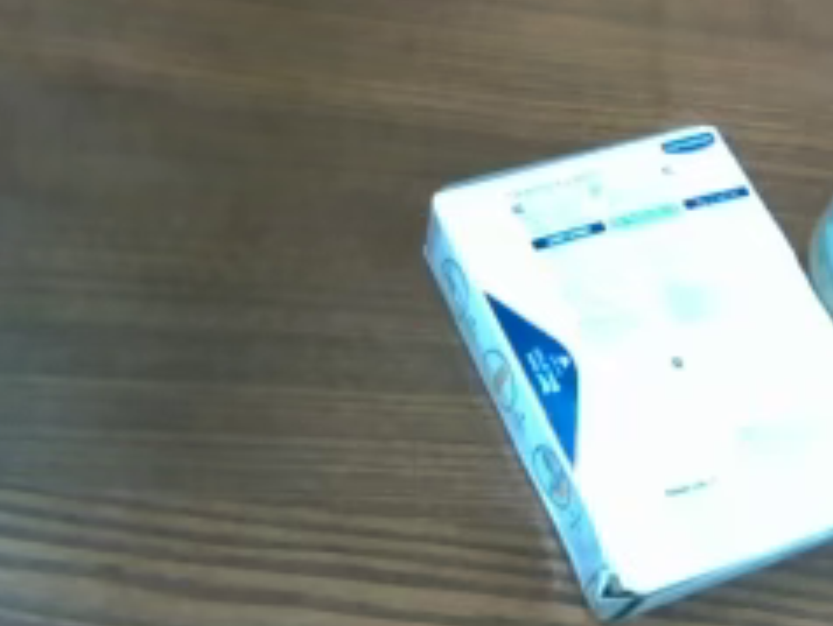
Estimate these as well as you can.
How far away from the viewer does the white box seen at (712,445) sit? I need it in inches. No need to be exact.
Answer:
About 10 inches.
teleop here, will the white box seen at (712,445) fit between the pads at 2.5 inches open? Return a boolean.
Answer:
False
